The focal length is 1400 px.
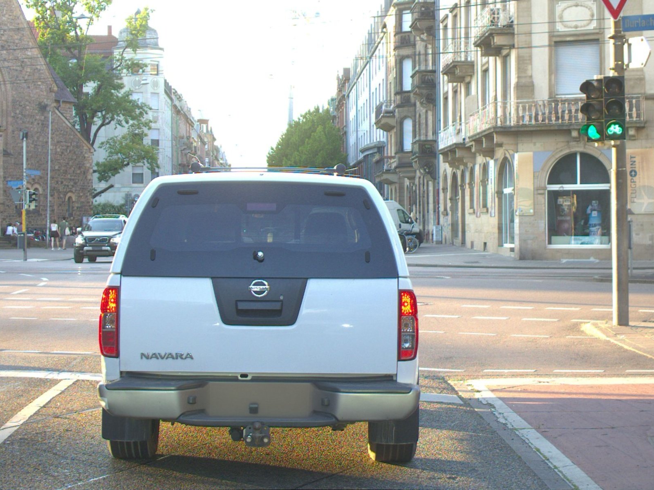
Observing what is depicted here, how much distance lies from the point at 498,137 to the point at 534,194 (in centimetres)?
361

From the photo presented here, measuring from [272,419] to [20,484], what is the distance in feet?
5.13

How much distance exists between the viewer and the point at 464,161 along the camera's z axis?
212 feet

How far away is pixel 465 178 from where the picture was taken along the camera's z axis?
67.5m

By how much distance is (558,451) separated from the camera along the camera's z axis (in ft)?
29.8

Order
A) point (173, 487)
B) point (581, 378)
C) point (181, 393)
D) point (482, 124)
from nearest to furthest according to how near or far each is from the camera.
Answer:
point (181, 393), point (173, 487), point (581, 378), point (482, 124)

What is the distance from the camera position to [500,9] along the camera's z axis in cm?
5100

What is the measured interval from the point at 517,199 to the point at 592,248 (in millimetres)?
6029

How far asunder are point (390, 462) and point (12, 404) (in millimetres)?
3860

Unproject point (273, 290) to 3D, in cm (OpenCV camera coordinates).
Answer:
(-28, 24, 732)

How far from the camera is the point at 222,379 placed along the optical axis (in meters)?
7.32

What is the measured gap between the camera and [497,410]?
11010 millimetres

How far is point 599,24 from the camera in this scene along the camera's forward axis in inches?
1909

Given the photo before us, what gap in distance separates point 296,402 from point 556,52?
43.3 meters

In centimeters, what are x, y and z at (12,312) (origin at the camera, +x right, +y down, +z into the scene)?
(-476, 103, 2117)

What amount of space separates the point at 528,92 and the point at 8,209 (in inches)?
1507

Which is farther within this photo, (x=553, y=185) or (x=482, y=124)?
(x=482, y=124)

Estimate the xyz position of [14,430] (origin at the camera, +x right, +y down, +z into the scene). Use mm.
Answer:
(-2139, 1262, 9586)

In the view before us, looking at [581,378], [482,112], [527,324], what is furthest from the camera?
[482,112]

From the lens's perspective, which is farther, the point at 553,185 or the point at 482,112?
the point at 482,112

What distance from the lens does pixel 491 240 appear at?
194 feet

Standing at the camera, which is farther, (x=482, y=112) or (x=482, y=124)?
(x=482, y=112)

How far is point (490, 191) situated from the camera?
58576 mm
